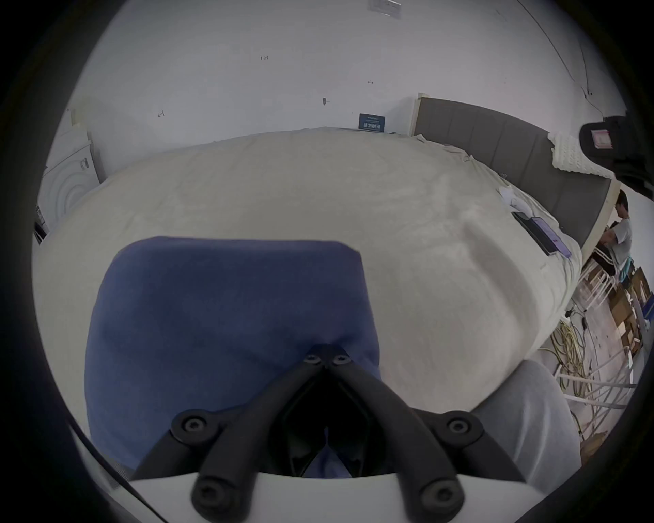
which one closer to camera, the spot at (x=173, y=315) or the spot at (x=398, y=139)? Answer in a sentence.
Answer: That's the spot at (x=173, y=315).
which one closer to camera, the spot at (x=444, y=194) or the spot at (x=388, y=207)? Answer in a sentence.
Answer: That's the spot at (x=388, y=207).
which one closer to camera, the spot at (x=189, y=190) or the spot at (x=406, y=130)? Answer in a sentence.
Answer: That's the spot at (x=189, y=190).
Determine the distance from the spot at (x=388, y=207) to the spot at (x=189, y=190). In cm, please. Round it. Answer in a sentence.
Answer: It's about 36 centimetres.
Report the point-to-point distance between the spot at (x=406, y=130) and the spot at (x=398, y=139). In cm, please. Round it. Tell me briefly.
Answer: Approximately 46 centimetres.
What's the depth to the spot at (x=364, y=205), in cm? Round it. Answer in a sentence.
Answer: It's about 27 centimetres away.
